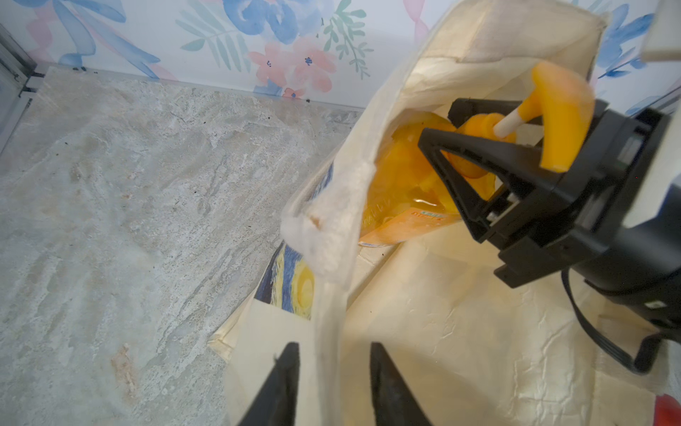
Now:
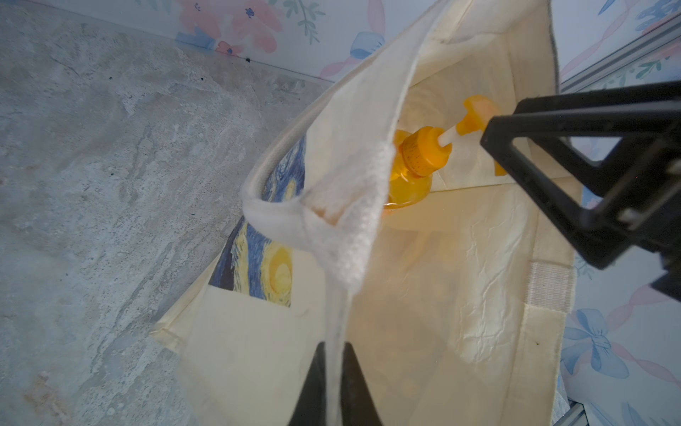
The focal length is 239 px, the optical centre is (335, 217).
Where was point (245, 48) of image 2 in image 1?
[306, 91]
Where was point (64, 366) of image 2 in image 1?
[140, 342]
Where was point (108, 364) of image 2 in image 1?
[169, 348]
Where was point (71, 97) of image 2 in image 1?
[178, 138]
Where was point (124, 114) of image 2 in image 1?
[210, 147]
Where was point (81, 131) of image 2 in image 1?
[180, 160]
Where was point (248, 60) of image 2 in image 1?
[308, 100]
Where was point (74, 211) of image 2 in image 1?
[166, 219]
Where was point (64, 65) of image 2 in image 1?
[178, 116]
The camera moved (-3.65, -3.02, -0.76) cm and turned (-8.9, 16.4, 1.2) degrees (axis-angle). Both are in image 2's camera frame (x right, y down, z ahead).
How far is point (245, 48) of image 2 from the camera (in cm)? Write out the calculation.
Same point in image 1: (306, 91)
Lens distortion: small, but non-square pixels can throw off triangulation
Estimated depth ≈ 38.8 cm
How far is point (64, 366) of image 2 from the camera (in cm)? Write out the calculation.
Same point in image 1: (140, 342)
Lens distortion: small, but non-square pixels can throw off triangulation
Estimated depth ≈ 22.6 cm
